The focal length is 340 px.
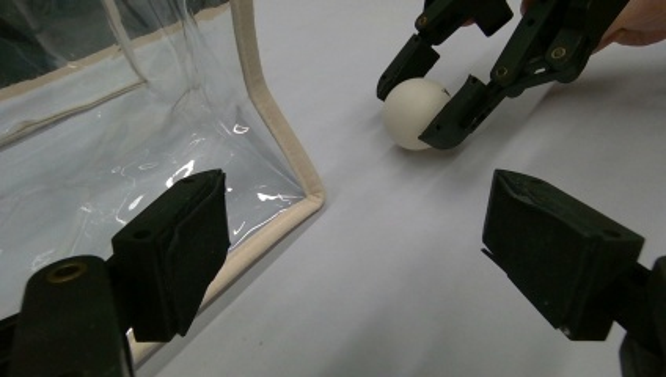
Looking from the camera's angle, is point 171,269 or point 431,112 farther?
point 431,112

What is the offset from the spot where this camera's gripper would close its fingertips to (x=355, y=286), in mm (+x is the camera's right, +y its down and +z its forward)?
(0, 43, 44)

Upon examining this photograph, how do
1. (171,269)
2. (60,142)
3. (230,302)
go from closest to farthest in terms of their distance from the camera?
1. (171,269)
2. (230,302)
3. (60,142)

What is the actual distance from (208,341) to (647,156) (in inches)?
10.06

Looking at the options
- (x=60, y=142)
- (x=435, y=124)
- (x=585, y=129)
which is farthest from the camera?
(x=60, y=142)

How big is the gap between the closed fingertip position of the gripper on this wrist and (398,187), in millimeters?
89

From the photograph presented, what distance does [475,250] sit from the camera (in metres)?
0.163

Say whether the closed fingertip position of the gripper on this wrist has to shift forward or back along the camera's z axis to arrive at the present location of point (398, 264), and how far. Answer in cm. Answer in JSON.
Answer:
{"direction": "forward", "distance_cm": 5.0}

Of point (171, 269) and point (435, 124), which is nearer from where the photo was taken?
point (171, 269)

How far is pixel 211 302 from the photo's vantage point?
0.511 feet

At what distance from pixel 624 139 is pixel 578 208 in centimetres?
18.4

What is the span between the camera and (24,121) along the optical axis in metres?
0.283

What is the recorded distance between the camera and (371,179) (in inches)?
7.97

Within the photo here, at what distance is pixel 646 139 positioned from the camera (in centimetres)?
20.7

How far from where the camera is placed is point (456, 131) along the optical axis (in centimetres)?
17.6

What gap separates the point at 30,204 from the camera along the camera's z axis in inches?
8.37

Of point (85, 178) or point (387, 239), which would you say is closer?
point (387, 239)

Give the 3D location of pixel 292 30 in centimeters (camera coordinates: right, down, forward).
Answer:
(-4.4, -17.2, 36.9)

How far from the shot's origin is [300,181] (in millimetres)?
185

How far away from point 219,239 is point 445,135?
130mm

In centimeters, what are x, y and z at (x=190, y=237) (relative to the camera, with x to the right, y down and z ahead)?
(-3.3, 1.1, 7.8)

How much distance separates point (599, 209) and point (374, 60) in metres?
0.208

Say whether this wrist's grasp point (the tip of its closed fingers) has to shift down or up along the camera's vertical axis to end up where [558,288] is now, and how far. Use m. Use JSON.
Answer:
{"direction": "down", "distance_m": 0.020}

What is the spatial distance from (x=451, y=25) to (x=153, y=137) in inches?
8.58

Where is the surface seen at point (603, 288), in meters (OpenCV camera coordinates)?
(0.055, 0.020, 0.069)

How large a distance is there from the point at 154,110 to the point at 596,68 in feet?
1.164

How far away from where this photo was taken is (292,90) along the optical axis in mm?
282
